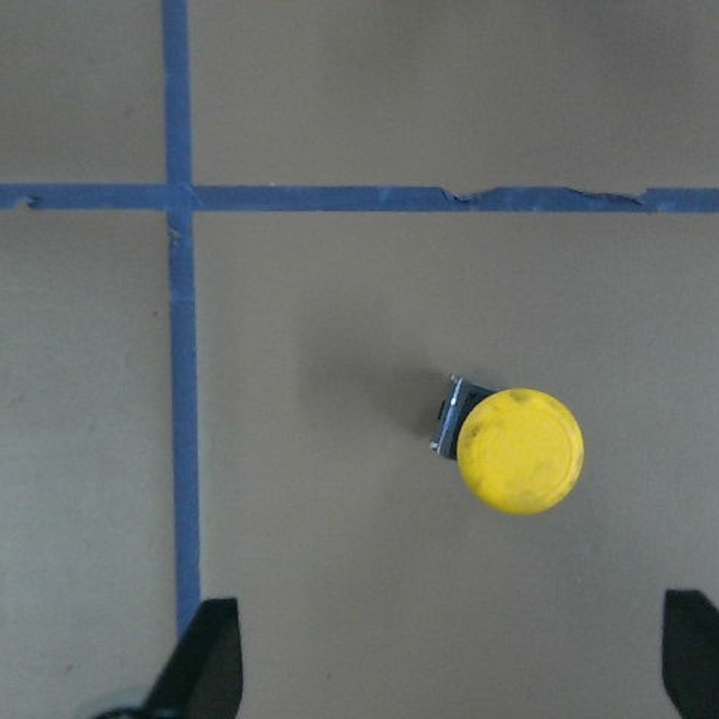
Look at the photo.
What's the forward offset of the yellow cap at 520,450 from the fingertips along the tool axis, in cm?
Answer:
Still 5.2 centimeters.
